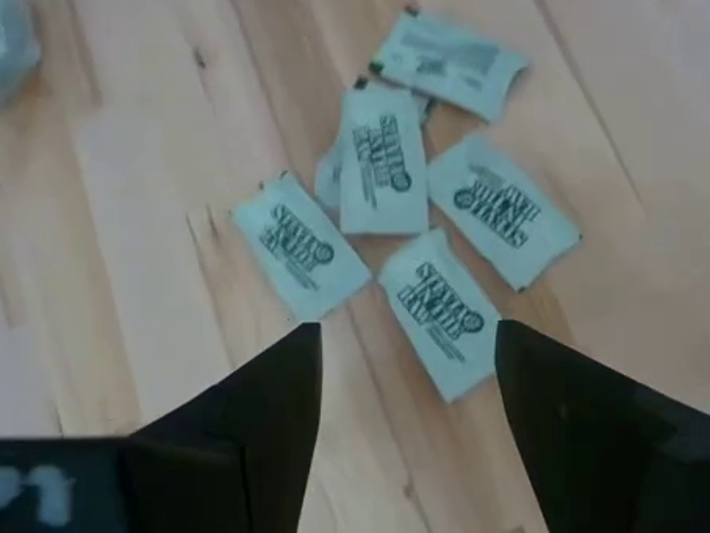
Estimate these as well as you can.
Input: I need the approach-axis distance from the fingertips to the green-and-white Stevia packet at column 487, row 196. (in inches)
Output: 3.9
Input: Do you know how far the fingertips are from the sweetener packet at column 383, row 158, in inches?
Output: 4.4
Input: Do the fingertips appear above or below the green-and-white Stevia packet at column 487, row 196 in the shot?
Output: below
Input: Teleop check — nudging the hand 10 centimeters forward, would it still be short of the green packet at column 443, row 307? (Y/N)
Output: N
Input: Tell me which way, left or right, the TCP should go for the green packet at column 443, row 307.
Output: right
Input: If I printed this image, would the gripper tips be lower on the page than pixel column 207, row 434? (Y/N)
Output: N
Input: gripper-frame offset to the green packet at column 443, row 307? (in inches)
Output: right: 0.7; down: 1.2; forward: 3.1
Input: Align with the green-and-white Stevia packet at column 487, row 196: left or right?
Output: right
